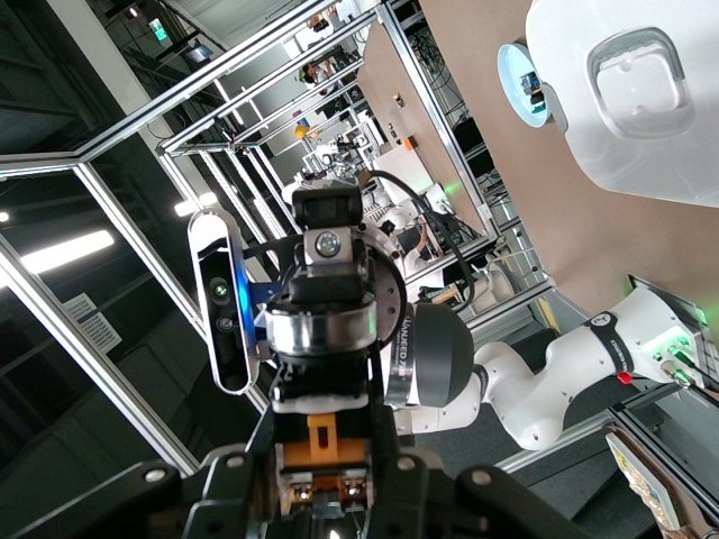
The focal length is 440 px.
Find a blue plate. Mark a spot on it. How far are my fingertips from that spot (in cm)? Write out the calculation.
Where the fingertips would meet: pixel (333, 429), depth ≈ 16.4 cm
Blue plate: pixel (515, 64), depth ≈ 90.2 cm
Ahead = object depth - fingertip depth = 90.2 - 16.4 = 73.8 cm
Right of the fingertips ≈ 33.0 cm
Down from the fingertips ≈ -49.2 cm
Distance = sqrt(ahead^2 + right^2 + down^2) = sqrt(73.8^2 + 33.0^2 + (-49.2)^2) = 94.6 cm
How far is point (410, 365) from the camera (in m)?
0.383
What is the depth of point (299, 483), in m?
0.130
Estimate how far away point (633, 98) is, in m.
0.390
